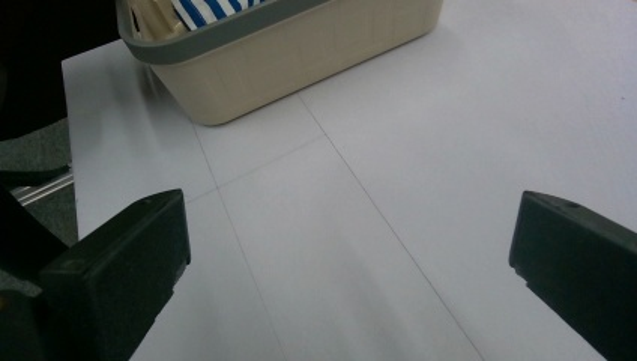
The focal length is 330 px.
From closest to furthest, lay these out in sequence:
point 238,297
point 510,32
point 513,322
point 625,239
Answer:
point 625,239 < point 513,322 < point 238,297 < point 510,32

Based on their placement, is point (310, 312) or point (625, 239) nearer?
point (625, 239)

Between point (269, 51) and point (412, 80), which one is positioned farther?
point (412, 80)

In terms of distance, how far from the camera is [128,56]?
347mm

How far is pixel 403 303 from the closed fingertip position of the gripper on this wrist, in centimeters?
10.6

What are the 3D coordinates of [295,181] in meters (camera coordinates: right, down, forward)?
(-0.016, 0.001, 0.238)

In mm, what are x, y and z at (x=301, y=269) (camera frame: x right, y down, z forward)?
(-10, 56, 204)

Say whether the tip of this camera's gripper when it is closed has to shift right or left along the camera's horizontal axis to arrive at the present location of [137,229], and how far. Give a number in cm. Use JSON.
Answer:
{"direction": "left", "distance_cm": 4.7}

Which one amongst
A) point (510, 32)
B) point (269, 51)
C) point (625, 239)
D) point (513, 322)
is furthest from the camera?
point (510, 32)

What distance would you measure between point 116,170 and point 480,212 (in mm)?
278

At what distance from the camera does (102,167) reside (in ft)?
0.890

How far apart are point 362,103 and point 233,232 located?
0.473 feet

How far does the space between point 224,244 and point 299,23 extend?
16.0 centimetres

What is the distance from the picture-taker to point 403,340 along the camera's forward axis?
176 mm

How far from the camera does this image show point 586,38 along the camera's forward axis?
0.273m

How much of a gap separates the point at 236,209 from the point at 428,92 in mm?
177

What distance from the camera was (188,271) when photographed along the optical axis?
0.214 meters

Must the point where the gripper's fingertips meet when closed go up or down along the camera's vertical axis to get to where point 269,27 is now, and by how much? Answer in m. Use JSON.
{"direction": "up", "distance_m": 0.107}

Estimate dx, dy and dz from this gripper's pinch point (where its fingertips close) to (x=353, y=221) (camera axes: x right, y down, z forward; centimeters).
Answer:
(1.5, 2.1, 10.4)

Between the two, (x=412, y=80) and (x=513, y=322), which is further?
(x=412, y=80)

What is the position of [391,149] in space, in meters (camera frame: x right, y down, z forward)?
(0.054, -0.022, 0.242)

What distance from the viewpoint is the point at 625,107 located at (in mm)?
233

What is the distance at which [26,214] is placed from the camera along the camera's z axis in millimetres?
349

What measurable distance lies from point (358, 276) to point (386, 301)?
22mm

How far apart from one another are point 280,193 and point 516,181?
0.160 meters

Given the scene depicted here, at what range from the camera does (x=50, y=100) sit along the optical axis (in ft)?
3.339

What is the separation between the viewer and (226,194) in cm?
24.1
